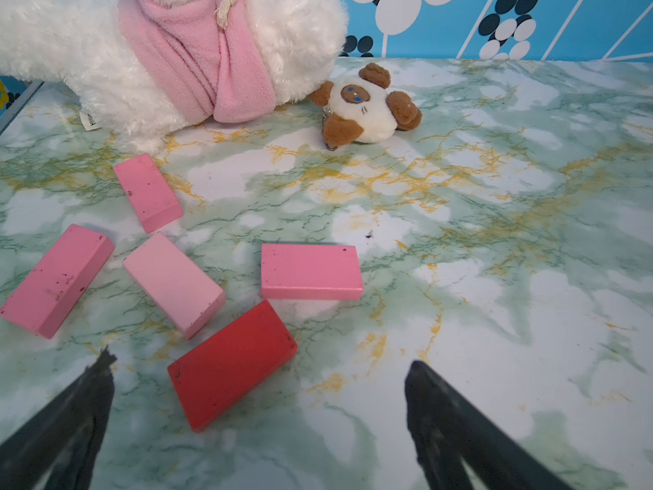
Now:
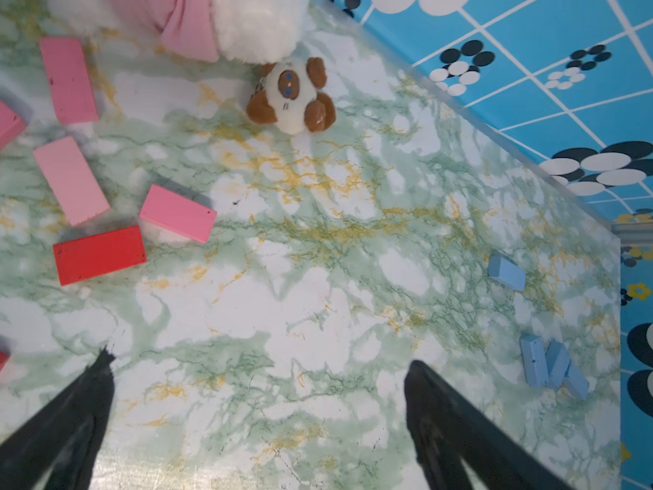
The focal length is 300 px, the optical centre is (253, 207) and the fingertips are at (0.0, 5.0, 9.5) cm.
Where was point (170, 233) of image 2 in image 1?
[308, 302]
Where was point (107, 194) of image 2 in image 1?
[215, 281]
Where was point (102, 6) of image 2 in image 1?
[158, 97]
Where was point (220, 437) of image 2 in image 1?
out of view
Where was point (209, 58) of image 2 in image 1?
[267, 99]
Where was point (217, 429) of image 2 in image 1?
out of view
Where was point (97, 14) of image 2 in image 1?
[156, 108]
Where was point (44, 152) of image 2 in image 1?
[135, 258]
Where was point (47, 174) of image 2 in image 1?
[143, 282]
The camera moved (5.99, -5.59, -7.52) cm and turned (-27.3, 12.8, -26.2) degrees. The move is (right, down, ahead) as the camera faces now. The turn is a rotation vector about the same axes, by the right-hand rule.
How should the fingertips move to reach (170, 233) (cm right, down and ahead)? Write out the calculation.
Match in image 1: (308, 302)
Lens distortion: small
Without the rotation = (308, 302) rotated by (27.3, -12.8, 26.2) degrees = (227, 158)
Disparity in y = 158 − 233 = -75 px
Pixels from centre = 158 − 207 = -49 px
Depth = (focal length × move down − pixels from centre × move ahead) ÷ disparity = (300 × (-5.59) − (-49) × (-7.52)) ÷ (-75) = (-1677 − 368.48) ÷ (-75) = -2045.48 ÷ (-75) = 27.3 cm
Right of the camera ≈ -7.6 cm
Down from the camera ≈ 2.2 cm
From the fingertips = (right, down, depth) − fingertips = (-7.6, 2.2, 27.3) − (0.0, 5.0, 9.5) = (-7.6, -2.8, 17.8) cm
Between the fingers? no
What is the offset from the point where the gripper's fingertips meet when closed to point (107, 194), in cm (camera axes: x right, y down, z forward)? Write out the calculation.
Match in image 1: (215, 281)
Lens distortion: small
Without the rotation = (215, 281) rotated by (27.3, -12.8, 26.2) degrees = (146, 97)
Disparity in y = 97 − 194 = -97 px
Pixels from centre = 97 − 207 = -110 px
Depth = (focal length × move down − pixels from centre × move ahead) ÷ disparity = (300 × (-5.59) − (-110) × (-7.52)) ÷ (-97) = (-1677 − 827.2) ÷ (-97) = -2504.2 ÷ (-97) = 25.8 cm
Right of the camera ≈ -12.7 cm
Down from the camera ≈ -1.0 cm
From the fingertips = (right, down, depth) − fingertips = (-12.7, -1.0, 25.8) − (0.0, 5.0, 9.5) = (-12.7, -6.0, 16.3) cm
Between the fingers? no
